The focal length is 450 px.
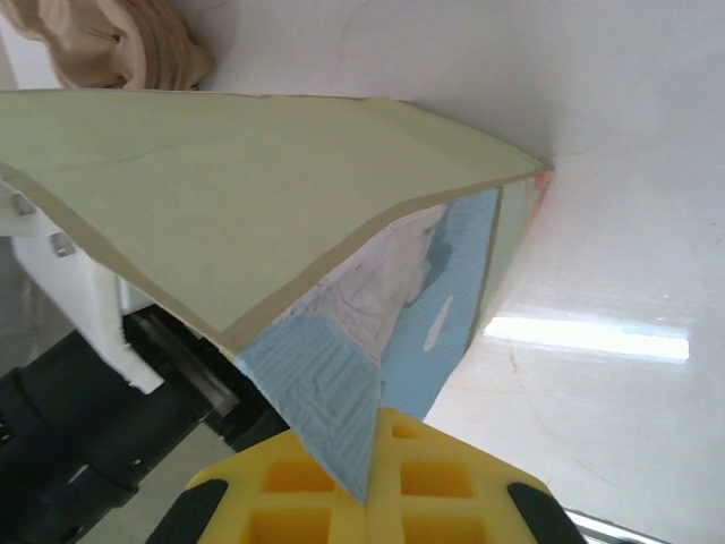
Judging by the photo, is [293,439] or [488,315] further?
[488,315]

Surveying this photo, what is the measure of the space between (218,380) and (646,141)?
0.249 m

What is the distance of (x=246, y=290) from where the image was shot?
72 mm

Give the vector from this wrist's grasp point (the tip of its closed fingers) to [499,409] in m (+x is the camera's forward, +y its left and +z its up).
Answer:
(0.253, -0.107, -0.074)

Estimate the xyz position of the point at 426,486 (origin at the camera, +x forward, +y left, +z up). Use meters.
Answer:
(0.073, -0.011, -0.035)

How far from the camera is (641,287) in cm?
26.4

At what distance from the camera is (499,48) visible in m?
0.267

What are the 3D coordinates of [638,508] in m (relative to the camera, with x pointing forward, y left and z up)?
(0.309, -0.195, -0.166)

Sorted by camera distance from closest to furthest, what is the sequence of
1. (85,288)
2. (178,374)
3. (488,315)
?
(85,288) < (178,374) < (488,315)

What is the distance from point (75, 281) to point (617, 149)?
267 mm

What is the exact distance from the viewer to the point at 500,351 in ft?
1.084

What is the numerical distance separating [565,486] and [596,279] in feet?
0.555

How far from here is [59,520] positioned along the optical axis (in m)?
0.132

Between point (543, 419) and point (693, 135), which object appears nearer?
point (693, 135)

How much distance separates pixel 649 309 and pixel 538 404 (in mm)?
105

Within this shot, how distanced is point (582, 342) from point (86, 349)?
0.924 feet

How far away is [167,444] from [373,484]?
0.361 feet

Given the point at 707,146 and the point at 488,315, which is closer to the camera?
the point at 707,146

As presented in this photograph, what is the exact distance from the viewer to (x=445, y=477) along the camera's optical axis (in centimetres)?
7.2

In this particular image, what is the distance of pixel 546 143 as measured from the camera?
26.9cm

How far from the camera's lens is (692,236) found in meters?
0.243

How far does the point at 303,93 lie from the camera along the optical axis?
35.5cm

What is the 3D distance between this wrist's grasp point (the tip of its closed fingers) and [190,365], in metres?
0.069

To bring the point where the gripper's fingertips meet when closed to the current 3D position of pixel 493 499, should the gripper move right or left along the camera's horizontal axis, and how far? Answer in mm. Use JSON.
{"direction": "right", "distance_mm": 17}

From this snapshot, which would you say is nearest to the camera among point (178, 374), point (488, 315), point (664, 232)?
point (178, 374)

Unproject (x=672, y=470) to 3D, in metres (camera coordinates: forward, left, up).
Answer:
(0.288, -0.204, -0.130)

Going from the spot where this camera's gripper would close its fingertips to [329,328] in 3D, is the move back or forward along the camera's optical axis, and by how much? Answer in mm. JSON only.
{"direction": "back", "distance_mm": 18}
